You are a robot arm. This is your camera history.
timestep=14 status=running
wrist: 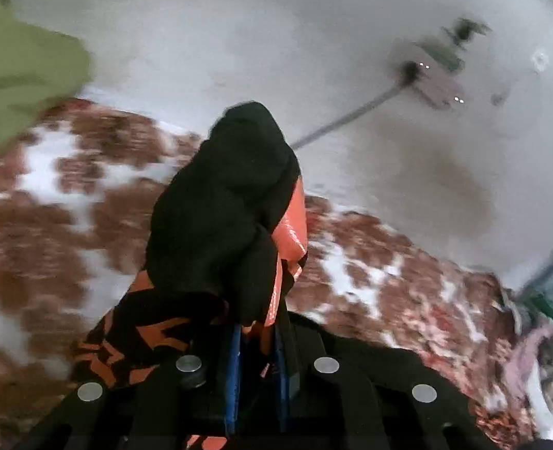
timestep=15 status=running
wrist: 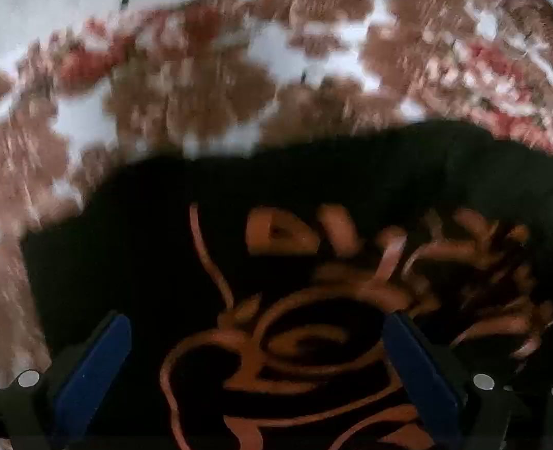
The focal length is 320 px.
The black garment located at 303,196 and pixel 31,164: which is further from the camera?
pixel 31,164
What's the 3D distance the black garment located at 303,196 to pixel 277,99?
20.4 cm
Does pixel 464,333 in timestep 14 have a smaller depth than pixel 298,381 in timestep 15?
no
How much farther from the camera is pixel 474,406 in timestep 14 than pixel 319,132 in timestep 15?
29.9 cm
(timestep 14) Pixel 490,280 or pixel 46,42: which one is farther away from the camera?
pixel 490,280
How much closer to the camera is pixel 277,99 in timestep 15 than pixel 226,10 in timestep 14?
13.0 cm
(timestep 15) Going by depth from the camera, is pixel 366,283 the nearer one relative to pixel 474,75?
yes
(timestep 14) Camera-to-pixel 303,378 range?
7.4 cm
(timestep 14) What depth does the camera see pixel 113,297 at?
35.7 cm
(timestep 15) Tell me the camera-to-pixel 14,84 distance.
33.9 cm
